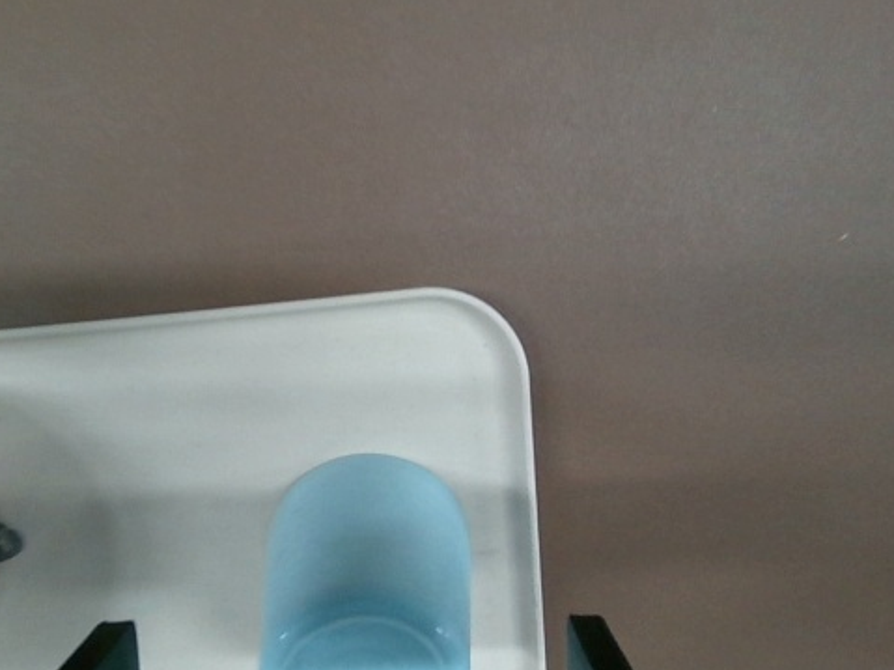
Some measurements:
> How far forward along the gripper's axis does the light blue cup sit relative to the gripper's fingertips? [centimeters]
1.5 cm
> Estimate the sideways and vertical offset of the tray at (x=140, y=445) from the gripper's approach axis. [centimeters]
8.3 cm to the left / 2.3 cm up
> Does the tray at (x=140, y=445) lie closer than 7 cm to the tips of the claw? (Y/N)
N
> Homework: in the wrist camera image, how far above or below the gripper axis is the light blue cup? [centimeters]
1.7 cm down
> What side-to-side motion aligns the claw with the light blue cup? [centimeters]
0.1 cm to the right
